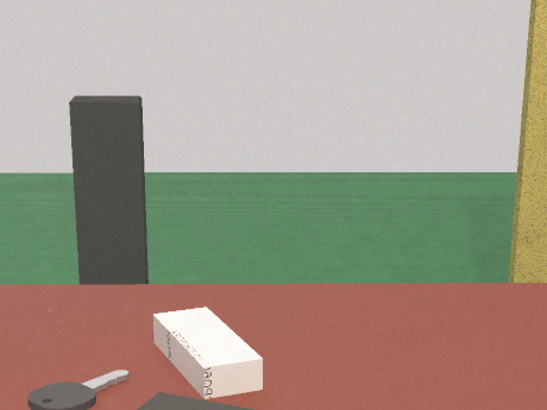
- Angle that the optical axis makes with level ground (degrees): 14
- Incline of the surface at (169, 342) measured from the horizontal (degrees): 89
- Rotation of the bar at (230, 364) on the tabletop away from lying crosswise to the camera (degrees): 67
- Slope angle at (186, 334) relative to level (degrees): 0
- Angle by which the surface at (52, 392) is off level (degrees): 1
